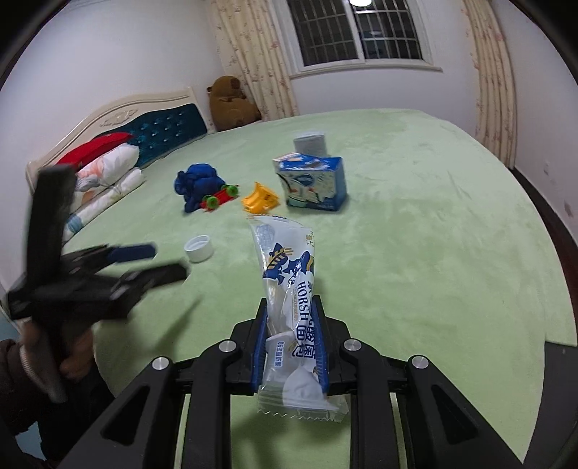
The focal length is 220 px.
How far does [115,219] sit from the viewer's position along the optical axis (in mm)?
549

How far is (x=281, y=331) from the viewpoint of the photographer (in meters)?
0.102

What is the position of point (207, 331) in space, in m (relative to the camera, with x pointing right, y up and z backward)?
(-0.064, -0.062, -0.154)

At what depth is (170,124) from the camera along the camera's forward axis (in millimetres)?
1530

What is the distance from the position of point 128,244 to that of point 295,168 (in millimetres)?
343

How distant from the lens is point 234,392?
64mm

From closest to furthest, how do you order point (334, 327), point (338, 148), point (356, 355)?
point (356, 355) < point (334, 327) < point (338, 148)

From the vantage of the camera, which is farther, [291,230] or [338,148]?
[338,148]

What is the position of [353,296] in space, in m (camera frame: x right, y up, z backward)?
(0.044, -0.032, -0.151)

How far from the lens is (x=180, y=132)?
163.0cm

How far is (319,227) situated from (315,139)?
0.257m

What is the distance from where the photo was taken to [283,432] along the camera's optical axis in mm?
90

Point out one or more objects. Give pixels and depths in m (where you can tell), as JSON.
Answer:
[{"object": "brown teddy bear", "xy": [230, 105], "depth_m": 1.900}, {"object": "clear-and-white snack wrapper", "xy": [289, 288]}, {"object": "blue headboard", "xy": [167, 126], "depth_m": 1.505}, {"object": "curtain", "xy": [252, 53]}, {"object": "green bedspread", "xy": [434, 252], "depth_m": 0.161}]

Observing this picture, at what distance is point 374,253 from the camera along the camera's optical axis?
0.592 ft

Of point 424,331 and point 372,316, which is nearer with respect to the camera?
point 424,331

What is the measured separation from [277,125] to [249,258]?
47.46 inches

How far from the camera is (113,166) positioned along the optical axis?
79.1cm

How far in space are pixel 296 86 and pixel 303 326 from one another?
2.469m
